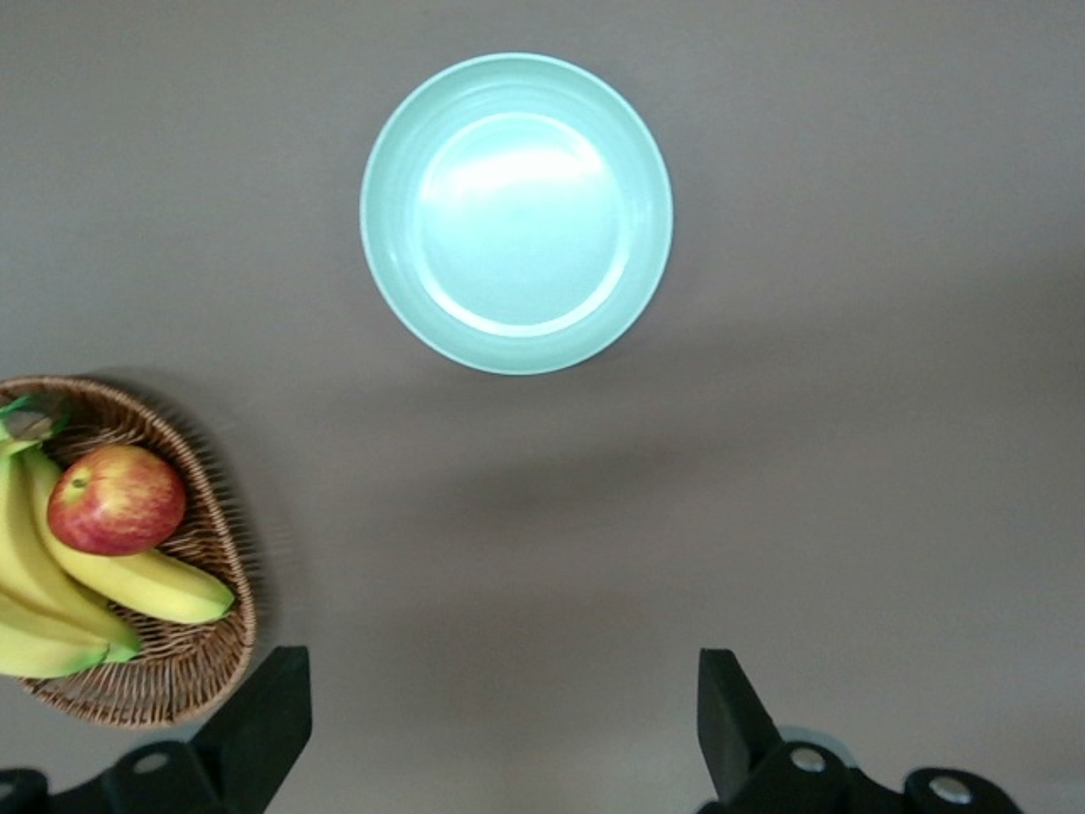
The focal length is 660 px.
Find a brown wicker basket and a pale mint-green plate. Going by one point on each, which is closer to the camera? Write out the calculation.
Brown wicker basket: at (178, 652), depth ~ 51.7 cm
Pale mint-green plate: at (517, 211), depth ~ 43.6 cm
Depths: 43.6 < 51.7
Answer: pale mint-green plate
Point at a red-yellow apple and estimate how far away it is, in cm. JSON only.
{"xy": [117, 499], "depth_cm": 41.6}
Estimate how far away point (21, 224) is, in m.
0.443
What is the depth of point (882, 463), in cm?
48.4
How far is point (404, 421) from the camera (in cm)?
47.7
